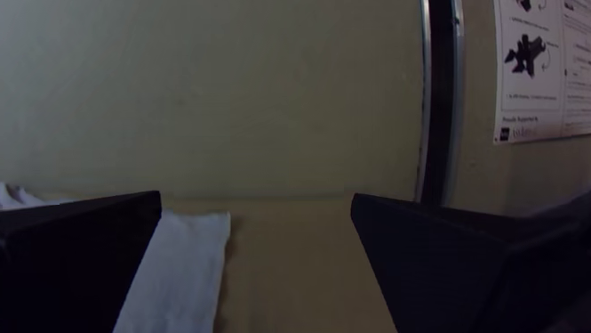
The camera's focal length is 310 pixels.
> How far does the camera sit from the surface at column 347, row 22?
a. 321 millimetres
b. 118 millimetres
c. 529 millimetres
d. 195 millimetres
c
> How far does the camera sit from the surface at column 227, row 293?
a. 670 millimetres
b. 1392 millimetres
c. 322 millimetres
c
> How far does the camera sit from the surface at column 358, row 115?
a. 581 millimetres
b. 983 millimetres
a
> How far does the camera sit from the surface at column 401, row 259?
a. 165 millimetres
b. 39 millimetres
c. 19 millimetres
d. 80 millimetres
d
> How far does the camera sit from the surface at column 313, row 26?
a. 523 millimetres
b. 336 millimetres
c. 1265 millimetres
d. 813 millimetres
a
